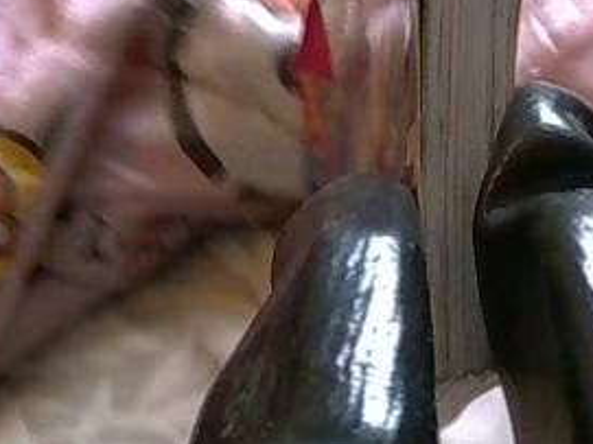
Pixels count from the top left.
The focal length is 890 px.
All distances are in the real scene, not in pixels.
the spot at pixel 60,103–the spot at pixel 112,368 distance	110 mm
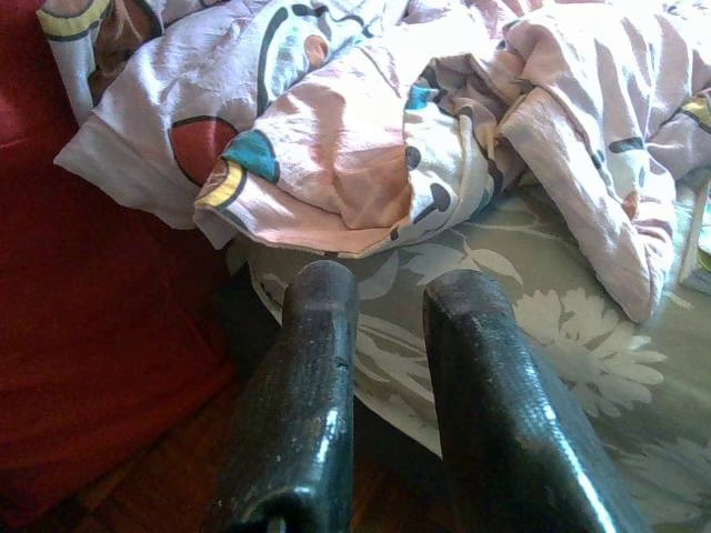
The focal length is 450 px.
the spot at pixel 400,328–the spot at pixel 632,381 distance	169 mm
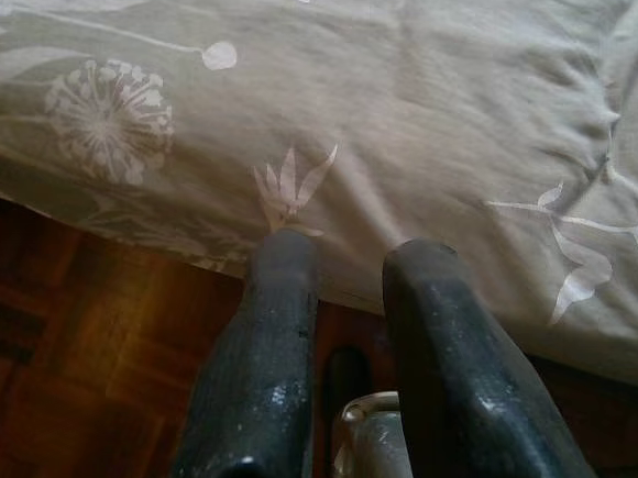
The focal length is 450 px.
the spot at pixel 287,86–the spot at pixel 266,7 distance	55 mm
